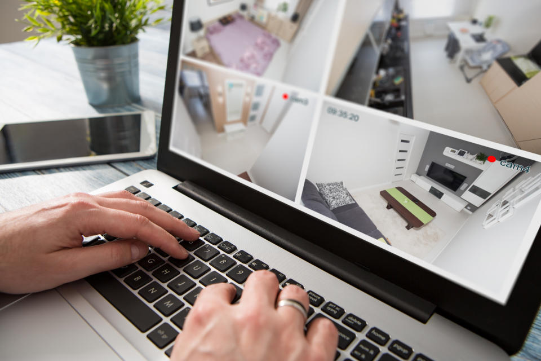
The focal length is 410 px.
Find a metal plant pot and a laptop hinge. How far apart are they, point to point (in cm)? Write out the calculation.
Metal plant pot: at (109, 73), depth ~ 65.1 cm
Laptop hinge: at (313, 255), depth ~ 38.2 cm
Gap in the image plane ~ 38.5 cm
Depth gap = 65.1 - 38.2 = 26.9 cm
Straight-line distance = sqrt(gap in the image plane**2 + depth gap**2) = sqrt(38.5**2 + 26.9**2) = 47.0 cm
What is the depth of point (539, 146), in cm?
31.6
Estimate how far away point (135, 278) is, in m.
0.359
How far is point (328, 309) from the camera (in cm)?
33.7
